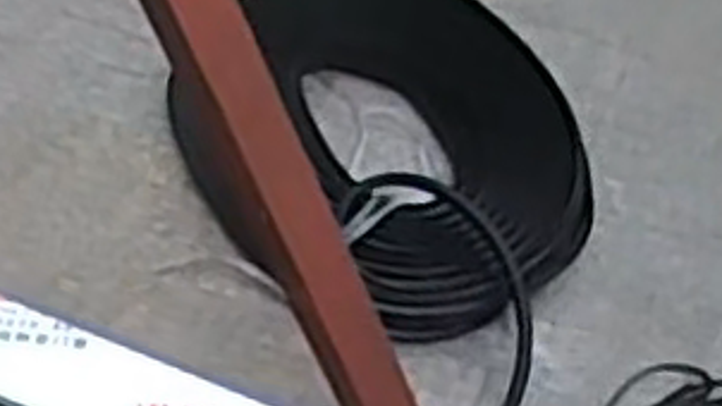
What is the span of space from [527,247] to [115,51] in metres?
0.64

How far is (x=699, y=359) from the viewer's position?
72.48 inches

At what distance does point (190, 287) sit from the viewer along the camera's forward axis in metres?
1.78

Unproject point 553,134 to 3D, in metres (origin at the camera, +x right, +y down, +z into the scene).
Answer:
(0.243, -0.086, 1.911)

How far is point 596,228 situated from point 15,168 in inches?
29.93

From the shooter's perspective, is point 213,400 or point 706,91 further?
point 706,91

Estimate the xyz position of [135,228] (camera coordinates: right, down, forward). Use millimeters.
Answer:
(-286, 32, 1848)

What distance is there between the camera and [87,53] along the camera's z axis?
204.4 cm

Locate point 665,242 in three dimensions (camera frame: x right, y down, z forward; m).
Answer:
(0.392, 0.052, 1.949)

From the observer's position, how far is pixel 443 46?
78.70 inches

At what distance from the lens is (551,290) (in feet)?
6.15

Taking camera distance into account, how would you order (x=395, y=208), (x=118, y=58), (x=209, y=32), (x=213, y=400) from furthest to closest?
(x=118, y=58)
(x=395, y=208)
(x=209, y=32)
(x=213, y=400)

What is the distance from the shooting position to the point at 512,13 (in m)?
2.15

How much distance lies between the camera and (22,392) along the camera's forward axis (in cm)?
34.1

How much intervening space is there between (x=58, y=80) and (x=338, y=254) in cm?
67.7

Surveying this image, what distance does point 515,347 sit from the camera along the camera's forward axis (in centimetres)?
177.2

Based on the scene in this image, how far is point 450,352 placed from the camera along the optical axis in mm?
1811

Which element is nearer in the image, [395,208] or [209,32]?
[209,32]

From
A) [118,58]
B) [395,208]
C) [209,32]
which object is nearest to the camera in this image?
[209,32]

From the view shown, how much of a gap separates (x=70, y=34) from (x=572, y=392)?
0.86 metres

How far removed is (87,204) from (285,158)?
53.0cm

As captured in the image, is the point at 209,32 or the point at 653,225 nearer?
the point at 209,32

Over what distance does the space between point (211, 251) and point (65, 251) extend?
0.18 m
